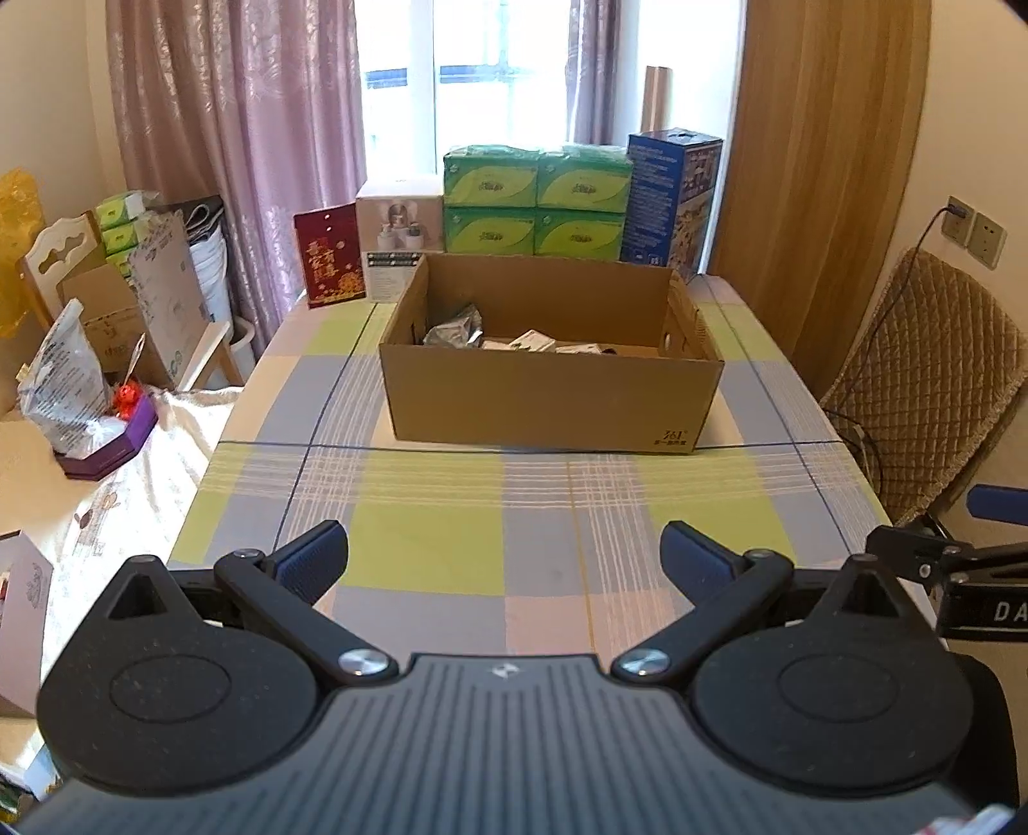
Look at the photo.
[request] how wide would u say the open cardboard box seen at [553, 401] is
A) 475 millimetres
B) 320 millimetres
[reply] B)
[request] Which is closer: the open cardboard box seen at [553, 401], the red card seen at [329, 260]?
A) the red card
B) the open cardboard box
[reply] B)
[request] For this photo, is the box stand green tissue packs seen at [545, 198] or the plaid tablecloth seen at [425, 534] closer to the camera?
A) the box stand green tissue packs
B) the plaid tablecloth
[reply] B)
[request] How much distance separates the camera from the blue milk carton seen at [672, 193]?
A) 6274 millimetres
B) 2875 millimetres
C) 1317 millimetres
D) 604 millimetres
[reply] D)
